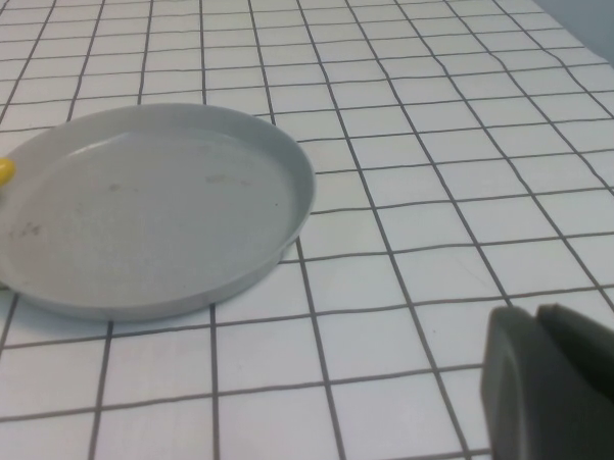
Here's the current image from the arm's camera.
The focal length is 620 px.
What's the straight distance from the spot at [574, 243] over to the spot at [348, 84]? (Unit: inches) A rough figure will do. about 9in
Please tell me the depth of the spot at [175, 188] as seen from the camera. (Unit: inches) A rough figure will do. about 15in
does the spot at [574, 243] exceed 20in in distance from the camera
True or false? false
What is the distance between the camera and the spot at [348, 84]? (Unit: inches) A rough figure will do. about 20in
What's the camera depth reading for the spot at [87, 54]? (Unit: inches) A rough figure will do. about 21in
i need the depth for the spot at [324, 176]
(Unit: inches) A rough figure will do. about 16in
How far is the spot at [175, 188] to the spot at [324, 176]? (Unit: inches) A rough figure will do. about 4in
